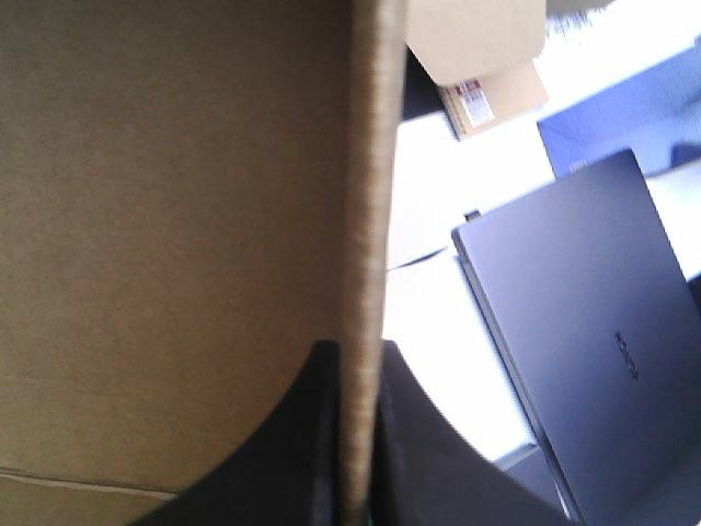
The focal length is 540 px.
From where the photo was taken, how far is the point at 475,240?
47.9 centimetres

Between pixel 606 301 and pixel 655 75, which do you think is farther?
pixel 655 75

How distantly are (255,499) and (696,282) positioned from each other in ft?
2.122

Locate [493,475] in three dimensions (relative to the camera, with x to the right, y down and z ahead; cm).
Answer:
(1.9, 3.1, 7.2)

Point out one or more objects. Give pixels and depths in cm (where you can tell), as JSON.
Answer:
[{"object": "dark grey laptop", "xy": [581, 318], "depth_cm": 50.4}, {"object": "small brown carton", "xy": [482, 66]}, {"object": "raised wall", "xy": [367, 197]}]

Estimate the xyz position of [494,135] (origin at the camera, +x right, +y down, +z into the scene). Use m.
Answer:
(0.174, -0.123, 0.650)

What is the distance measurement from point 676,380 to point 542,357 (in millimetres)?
162

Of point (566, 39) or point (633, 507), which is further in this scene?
point (566, 39)

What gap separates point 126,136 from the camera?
0.154 meters

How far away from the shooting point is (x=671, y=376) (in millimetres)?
534

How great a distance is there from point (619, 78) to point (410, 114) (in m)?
0.324

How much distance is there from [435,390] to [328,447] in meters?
0.412

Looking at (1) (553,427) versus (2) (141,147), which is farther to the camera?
(1) (553,427)

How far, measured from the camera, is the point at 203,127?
0.150 metres

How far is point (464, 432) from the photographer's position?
1.550 feet

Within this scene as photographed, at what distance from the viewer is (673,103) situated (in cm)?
72.2

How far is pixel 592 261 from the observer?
1.705 ft

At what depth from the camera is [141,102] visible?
0.151 meters
